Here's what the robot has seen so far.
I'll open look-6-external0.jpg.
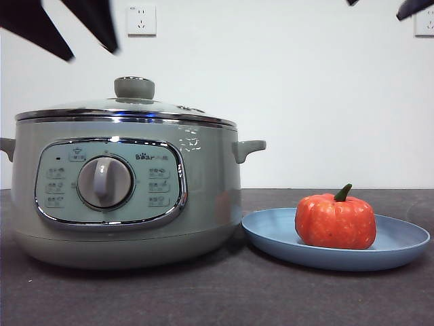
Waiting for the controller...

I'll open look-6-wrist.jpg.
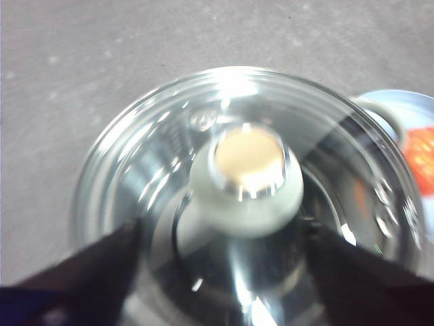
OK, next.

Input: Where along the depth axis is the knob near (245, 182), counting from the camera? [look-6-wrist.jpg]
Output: Close to 6.1 in.
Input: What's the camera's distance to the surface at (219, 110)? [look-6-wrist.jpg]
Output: The surface at (219, 110) sits about 10.6 in away.
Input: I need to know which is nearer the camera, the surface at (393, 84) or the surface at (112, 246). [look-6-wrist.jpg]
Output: The surface at (112, 246) is closest.
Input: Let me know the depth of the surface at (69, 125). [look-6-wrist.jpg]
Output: Roughly 16.1 in.
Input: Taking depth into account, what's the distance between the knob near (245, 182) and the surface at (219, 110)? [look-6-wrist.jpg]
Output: Around 5.0 in.
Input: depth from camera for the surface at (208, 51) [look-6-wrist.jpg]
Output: It's roughly 18.2 in from the lens.
